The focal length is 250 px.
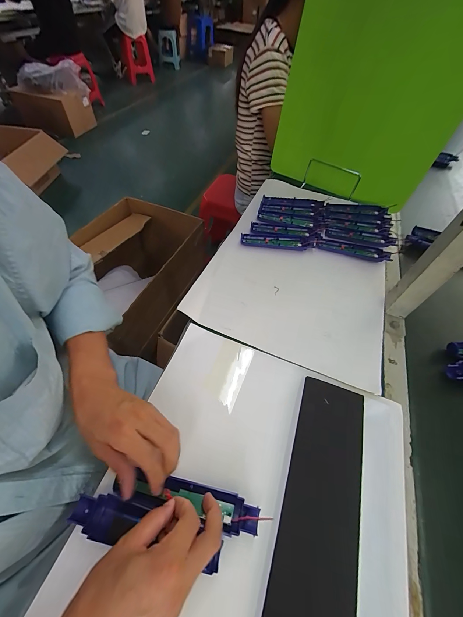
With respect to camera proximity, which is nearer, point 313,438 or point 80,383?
point 80,383

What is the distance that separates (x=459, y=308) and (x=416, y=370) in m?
0.31

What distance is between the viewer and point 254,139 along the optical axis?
3.008ft

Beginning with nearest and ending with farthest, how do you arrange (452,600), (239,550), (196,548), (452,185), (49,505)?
(196,548), (49,505), (239,550), (452,600), (452,185)

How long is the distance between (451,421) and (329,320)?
263mm

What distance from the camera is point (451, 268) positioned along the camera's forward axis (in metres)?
0.40

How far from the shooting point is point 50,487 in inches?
11.20

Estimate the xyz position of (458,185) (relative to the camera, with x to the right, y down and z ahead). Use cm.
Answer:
(92.8, -50.6, 103.3)

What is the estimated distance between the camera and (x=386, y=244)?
63.5 centimetres

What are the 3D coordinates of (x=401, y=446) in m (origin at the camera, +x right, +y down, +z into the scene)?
(0.239, 0.195, 0.355)

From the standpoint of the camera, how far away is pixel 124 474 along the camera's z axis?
0.28 metres

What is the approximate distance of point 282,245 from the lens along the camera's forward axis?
0.59m

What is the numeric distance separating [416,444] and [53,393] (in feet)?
1.89

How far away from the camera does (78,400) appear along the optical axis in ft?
0.97

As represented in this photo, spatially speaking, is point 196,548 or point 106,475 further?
point 106,475

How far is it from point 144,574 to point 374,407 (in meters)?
0.35

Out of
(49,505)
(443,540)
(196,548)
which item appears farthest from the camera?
(443,540)

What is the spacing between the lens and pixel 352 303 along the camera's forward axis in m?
0.51

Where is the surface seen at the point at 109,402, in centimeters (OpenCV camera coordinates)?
(-14.5, 11.2, 30.0)

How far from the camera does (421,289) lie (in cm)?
44.4

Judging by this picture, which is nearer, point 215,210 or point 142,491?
point 142,491

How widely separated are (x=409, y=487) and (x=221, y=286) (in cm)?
41.6

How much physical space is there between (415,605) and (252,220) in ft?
2.20
